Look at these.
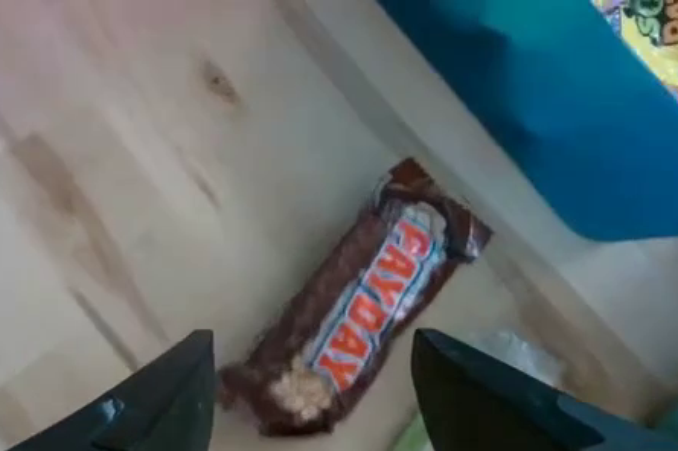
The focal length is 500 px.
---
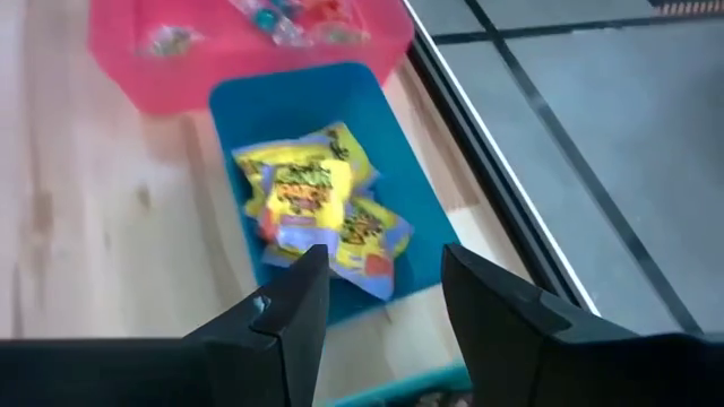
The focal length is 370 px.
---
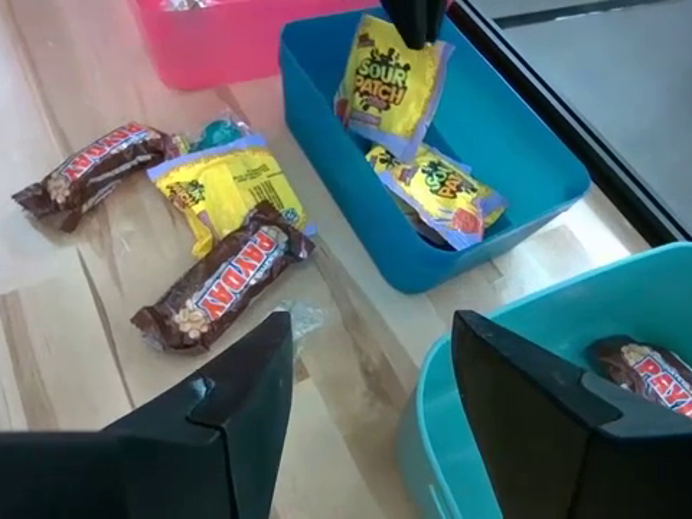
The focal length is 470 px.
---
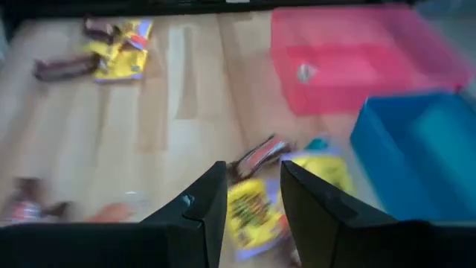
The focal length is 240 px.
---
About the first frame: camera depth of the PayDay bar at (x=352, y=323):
14.8 cm
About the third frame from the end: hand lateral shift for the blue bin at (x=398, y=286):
1.8 cm to the right
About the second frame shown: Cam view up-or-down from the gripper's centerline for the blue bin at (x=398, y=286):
down
